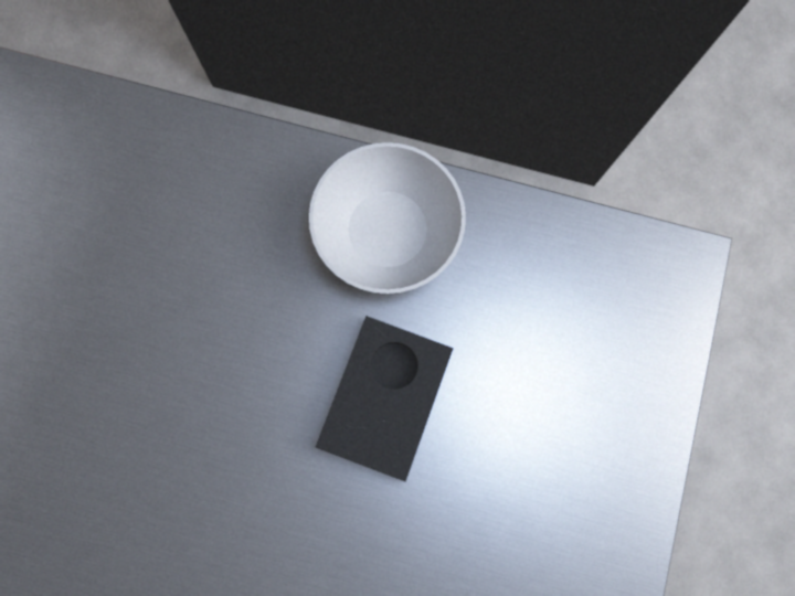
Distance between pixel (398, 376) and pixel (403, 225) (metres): 0.128 meters
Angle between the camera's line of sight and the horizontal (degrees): 79 deg
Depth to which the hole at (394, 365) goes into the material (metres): 0.011 meters
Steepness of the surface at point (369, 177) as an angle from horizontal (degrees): 46 deg
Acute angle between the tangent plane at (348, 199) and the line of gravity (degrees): 49 deg
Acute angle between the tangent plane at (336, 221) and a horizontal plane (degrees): 44 deg
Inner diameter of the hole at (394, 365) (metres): 0.038 meters
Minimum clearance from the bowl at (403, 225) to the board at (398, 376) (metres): 0.023 meters
